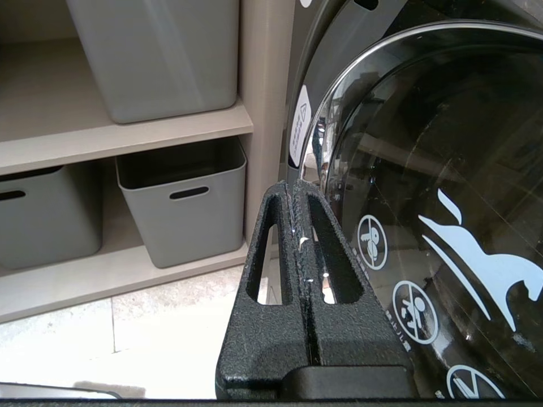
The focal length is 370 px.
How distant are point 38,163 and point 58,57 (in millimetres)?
337

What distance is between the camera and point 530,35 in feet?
0.62

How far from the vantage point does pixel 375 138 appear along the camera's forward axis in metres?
0.33

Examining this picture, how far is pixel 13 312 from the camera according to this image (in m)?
0.82

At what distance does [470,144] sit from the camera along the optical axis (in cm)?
25.0

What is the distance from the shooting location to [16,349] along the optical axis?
79.3cm

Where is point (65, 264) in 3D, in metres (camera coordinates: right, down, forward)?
(-0.516, 0.153, 0.901)

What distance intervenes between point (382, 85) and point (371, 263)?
168 mm

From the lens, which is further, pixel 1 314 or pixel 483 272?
pixel 1 314

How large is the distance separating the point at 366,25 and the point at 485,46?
0.11 metres

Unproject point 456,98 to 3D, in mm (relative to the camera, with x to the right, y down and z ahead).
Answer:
(125, -72, 252)

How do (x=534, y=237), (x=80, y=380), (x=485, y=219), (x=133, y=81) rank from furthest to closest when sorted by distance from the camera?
(x=80, y=380) → (x=133, y=81) → (x=485, y=219) → (x=534, y=237)

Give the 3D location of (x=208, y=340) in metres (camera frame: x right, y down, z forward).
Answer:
(-0.146, 0.317, 0.840)

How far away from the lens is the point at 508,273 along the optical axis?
23.2 centimetres

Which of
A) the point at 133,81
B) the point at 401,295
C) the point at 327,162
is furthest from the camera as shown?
the point at 133,81

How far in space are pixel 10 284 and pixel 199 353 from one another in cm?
48.6

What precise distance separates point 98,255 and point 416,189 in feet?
2.80

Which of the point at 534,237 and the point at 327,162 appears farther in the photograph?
the point at 327,162

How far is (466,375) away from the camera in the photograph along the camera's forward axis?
0.891 feet

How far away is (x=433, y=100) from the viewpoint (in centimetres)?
26.8

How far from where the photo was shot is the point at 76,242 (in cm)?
86.6

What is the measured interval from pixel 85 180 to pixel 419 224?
2.646 ft

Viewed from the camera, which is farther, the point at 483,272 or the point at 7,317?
the point at 7,317
